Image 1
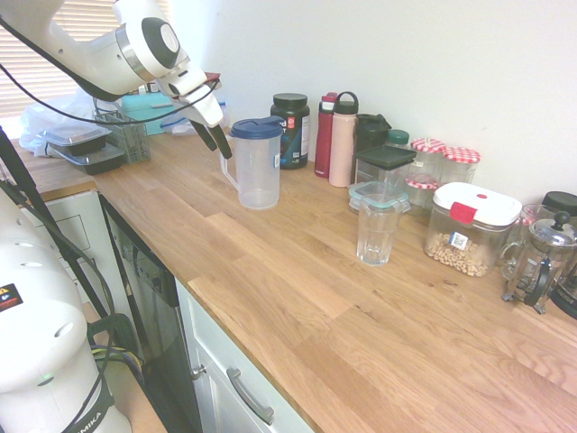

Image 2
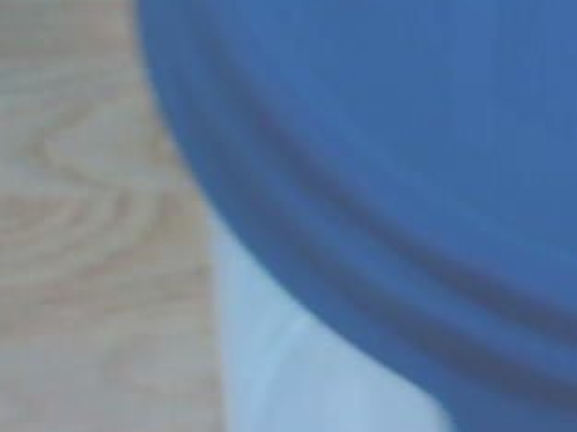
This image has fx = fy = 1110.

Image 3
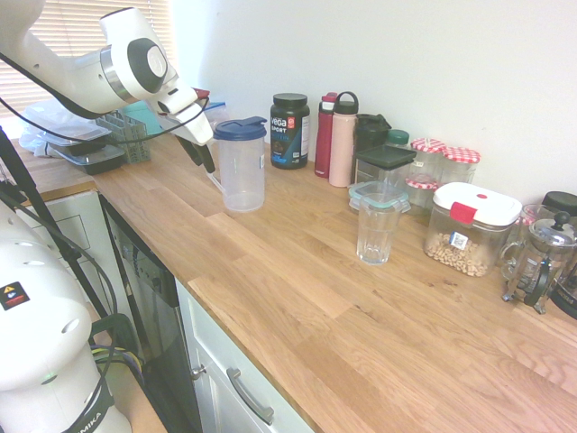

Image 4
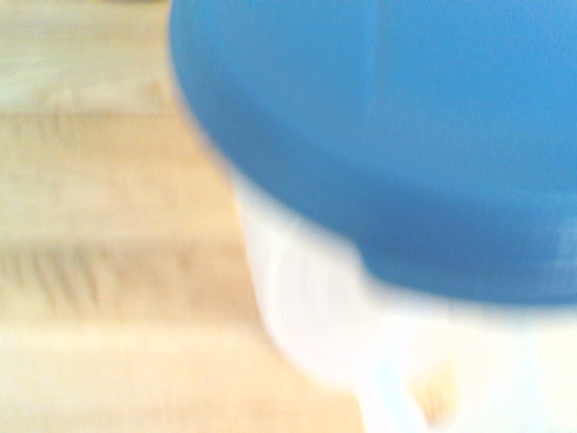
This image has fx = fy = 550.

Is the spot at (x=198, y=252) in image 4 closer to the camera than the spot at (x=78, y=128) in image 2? yep
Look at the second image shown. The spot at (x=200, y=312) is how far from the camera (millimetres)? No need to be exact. approximately 339mm
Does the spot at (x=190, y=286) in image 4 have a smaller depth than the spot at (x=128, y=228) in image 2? yep
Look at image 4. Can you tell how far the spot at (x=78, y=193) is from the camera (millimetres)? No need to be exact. approximately 325mm
